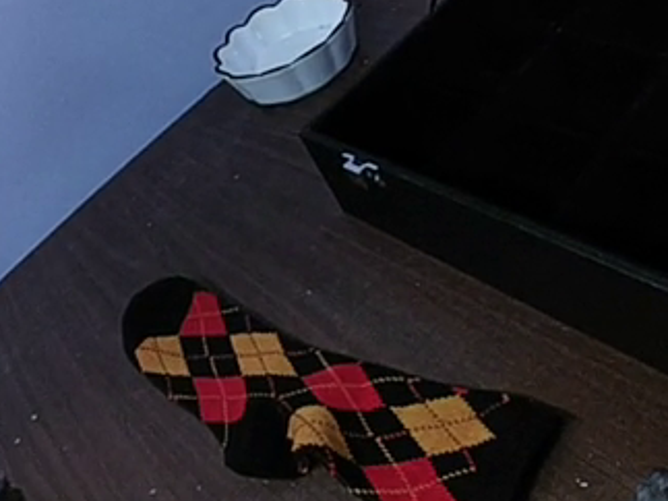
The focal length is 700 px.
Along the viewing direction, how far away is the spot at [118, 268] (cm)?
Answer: The depth is 56.2 cm.
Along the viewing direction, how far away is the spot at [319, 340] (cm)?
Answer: The depth is 42.8 cm.
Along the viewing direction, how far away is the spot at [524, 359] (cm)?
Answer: The depth is 36.1 cm.
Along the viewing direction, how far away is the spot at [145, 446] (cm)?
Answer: The depth is 42.5 cm.
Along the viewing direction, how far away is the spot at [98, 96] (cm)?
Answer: The depth is 69.3 cm.
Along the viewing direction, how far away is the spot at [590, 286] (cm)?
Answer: The depth is 30.9 cm.
